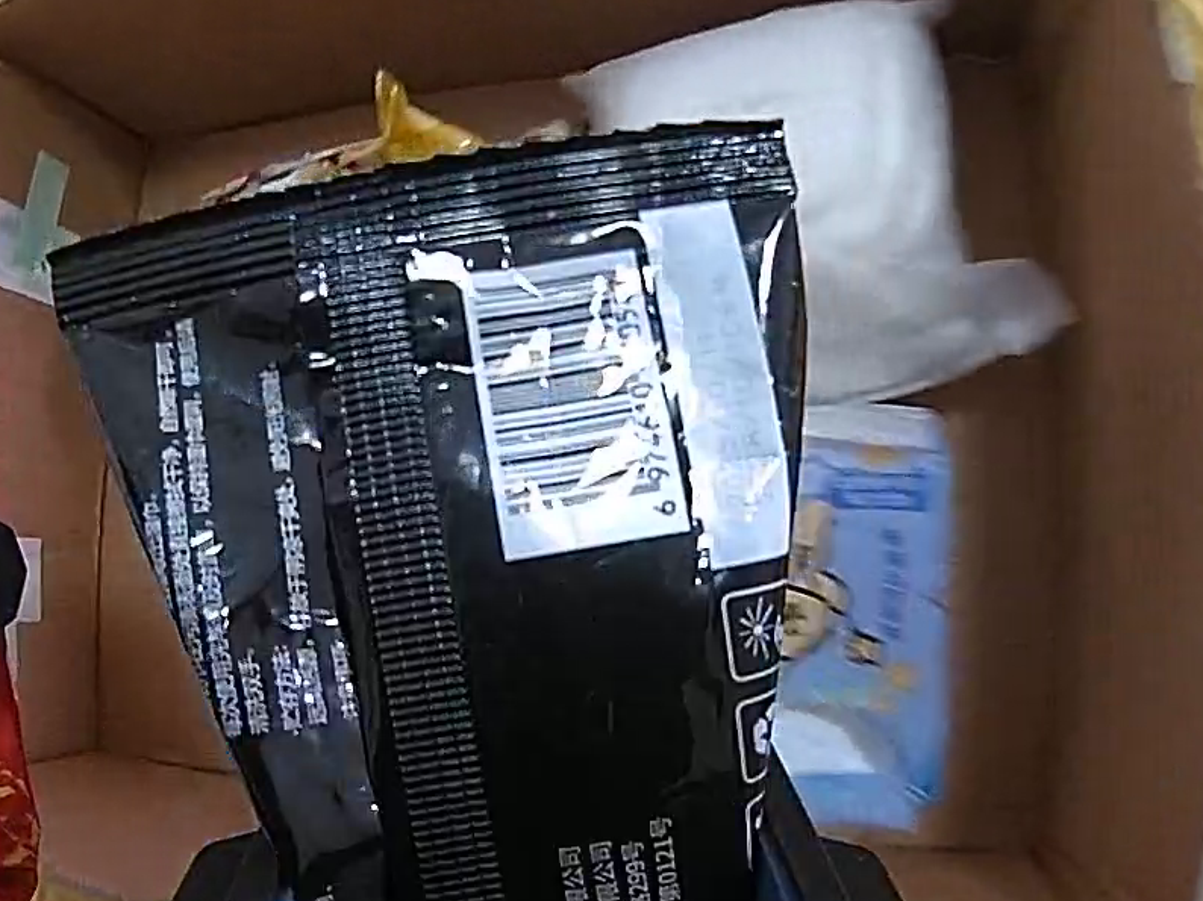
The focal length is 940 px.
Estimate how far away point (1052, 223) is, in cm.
21.8
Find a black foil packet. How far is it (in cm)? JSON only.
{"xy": [496, 586], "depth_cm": 9.0}
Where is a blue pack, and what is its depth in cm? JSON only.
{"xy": [873, 598], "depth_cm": 22.1}
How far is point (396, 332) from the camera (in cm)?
8.6
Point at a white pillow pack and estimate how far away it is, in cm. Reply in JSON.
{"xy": [828, 176], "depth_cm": 21.0}
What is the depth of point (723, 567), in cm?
9.2
